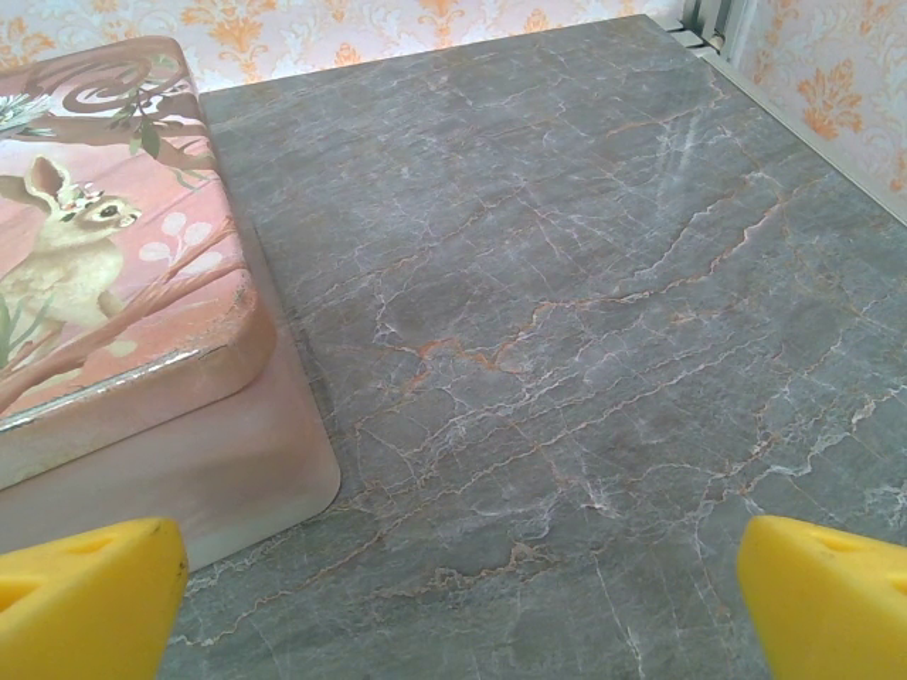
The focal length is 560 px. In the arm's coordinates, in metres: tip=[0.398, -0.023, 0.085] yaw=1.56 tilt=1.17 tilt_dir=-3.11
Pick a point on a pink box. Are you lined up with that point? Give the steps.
Pink box: at (99, 241)
Where the gripper would land if lowered straight down: (487, 641)
Error right in the image: about -0.084 m
Error up in the image: about 0.066 m
Image right, in the arm's axes = (cos(yaw), sin(yaw)) = (cos(1.56), sin(1.56)) = (0.011, 1.000)
Image up, in the arm's axes = (-sin(yaw), cos(yaw)) = (-1.000, 0.011)
Move = error right * image right + error up * image up = -0.084 * (0.011, 1.000) + 0.066 * (-1.000, 0.011) = (-0.067, -0.083) m
Target = tip + move = (0.398, -0.023) + (-0.067, -0.083) = (0.331, -0.106) m
Length of the move = sqrt((-0.067)^2 + (-0.083)^2) = 0.107 m
Lined up (within 0.02 m)? 0.107 >= 0.02, so no
